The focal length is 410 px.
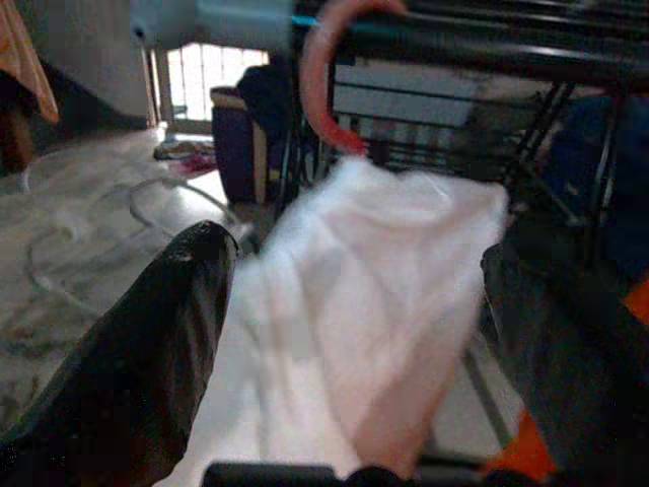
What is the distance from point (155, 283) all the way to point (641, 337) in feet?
0.259

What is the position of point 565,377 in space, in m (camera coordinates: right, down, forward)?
(0.041, 0.024, 0.069)

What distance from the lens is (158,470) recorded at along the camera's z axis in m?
0.068

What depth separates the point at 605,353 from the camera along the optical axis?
6.2 centimetres

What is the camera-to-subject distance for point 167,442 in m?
0.068

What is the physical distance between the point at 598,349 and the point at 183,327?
0.217 feet

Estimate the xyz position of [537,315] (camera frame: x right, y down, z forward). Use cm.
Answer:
(4.1, 1.5, 7.7)

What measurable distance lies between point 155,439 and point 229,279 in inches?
1.55

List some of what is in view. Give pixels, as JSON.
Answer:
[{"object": "pink hanger hook", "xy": [322, 86]}]

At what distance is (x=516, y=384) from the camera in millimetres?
85

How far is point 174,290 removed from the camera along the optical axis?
6.9cm

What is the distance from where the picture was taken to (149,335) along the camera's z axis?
0.062m

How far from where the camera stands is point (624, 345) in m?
0.062

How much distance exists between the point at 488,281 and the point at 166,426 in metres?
0.077

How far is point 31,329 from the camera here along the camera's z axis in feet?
3.254

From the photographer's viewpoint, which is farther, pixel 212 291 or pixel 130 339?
pixel 212 291

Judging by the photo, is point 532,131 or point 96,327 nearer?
point 96,327

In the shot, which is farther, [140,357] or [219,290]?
[219,290]
